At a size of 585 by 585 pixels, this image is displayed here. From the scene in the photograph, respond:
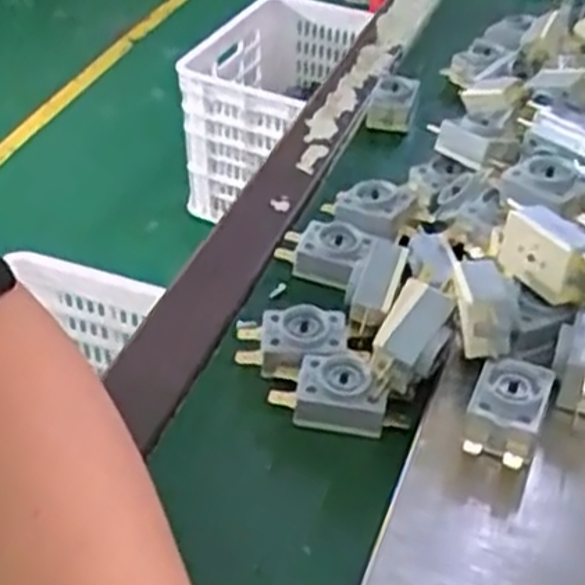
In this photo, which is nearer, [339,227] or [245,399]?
[245,399]

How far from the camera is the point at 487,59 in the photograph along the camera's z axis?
0.603m

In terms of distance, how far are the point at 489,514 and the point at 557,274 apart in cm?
10.1

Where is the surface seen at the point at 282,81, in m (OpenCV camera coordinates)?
(-0.022, -0.481, 2.074)

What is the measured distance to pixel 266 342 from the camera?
0.407 meters

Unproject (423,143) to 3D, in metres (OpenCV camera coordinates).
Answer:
(0.079, -0.091, 0.560)

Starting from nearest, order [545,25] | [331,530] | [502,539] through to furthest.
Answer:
1. [502,539]
2. [331,530]
3. [545,25]

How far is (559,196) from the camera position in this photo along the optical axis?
1.311 ft

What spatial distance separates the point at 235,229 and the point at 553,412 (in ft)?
0.639

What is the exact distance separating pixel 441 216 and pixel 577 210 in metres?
0.090

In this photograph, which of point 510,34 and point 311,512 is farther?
point 510,34

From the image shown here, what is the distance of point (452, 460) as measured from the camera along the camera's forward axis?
347 millimetres

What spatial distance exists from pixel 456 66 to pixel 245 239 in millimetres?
213

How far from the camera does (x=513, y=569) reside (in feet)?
1.036

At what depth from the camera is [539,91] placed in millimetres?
506

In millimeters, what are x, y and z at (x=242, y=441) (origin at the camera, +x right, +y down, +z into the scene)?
(-21, 62, 388)

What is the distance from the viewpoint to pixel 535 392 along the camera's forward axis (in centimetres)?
34.1

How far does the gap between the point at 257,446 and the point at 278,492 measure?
0.90 inches

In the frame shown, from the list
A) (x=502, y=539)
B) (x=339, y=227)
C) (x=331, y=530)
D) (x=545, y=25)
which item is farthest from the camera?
(x=545, y=25)

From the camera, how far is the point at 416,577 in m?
0.310

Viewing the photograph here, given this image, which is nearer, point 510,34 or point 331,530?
point 331,530

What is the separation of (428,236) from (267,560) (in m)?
0.176

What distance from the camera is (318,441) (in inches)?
15.24
